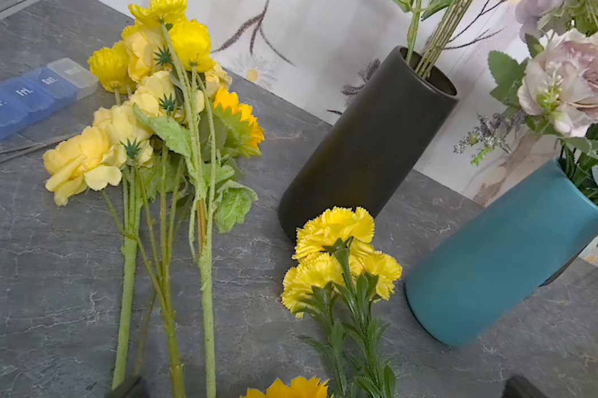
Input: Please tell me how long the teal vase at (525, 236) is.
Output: About 7.8 inches.
